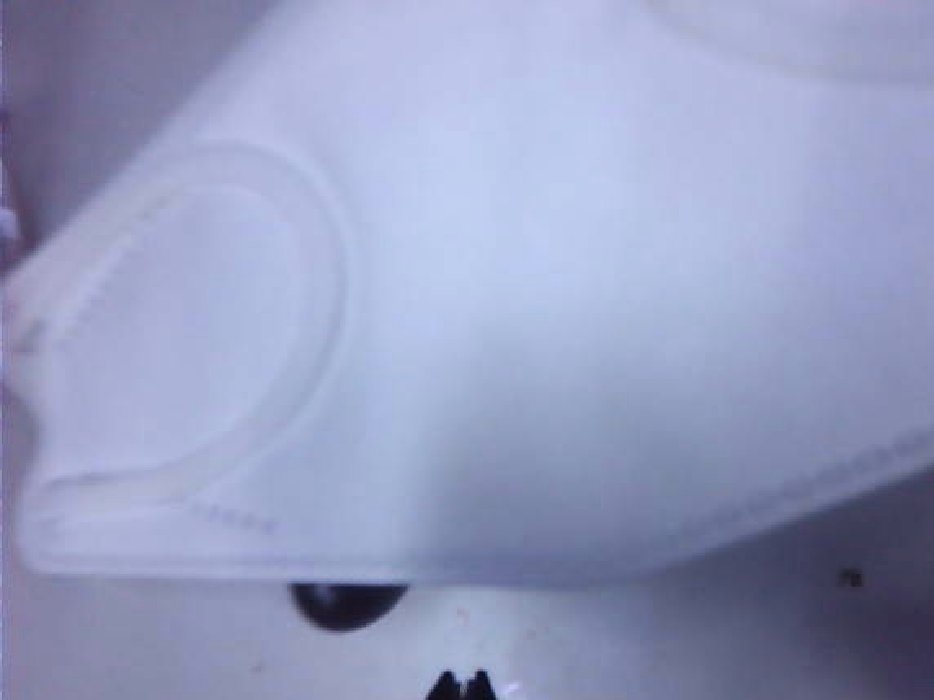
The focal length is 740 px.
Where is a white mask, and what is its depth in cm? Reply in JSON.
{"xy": [539, 312], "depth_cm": 11.7}
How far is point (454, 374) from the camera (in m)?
0.122
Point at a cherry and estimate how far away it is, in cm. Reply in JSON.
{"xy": [346, 602], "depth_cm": 11.0}
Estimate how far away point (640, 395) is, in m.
0.116
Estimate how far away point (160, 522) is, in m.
0.136
